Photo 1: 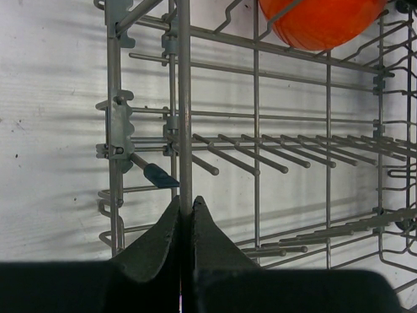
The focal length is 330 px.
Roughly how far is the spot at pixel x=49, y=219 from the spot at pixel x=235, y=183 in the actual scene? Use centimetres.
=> 17.6
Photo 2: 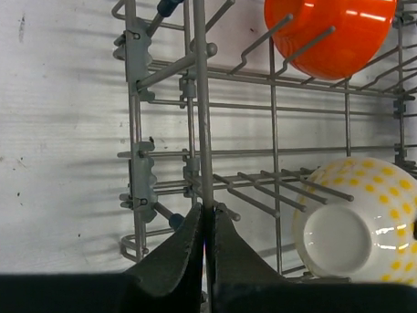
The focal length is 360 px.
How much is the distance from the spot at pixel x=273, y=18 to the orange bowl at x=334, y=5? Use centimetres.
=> 5.1
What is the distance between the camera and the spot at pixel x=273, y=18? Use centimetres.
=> 27.8
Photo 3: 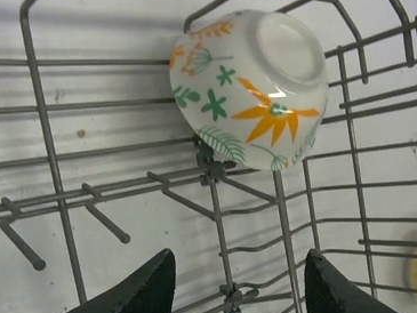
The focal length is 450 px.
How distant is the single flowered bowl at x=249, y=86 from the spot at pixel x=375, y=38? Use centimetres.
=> 12.8
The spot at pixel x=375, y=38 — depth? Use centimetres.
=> 33.4
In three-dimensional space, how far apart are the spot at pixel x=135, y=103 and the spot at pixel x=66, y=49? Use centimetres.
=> 5.4
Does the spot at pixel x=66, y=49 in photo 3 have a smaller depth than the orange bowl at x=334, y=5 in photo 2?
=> no
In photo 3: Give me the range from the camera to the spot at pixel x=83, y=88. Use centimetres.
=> 31.1
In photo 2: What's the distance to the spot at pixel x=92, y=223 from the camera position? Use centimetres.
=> 27.3
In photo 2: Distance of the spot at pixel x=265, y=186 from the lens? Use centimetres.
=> 33.6
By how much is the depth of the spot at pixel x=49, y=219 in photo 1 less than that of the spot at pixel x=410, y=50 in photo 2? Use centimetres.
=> 21.5
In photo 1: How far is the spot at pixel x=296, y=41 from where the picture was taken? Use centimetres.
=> 27.3
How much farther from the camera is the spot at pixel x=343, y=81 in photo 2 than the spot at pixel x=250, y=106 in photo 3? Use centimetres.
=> 10.4
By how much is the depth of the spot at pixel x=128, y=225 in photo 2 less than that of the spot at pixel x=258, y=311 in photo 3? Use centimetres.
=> 9.4
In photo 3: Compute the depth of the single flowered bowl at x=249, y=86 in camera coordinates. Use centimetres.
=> 27.1
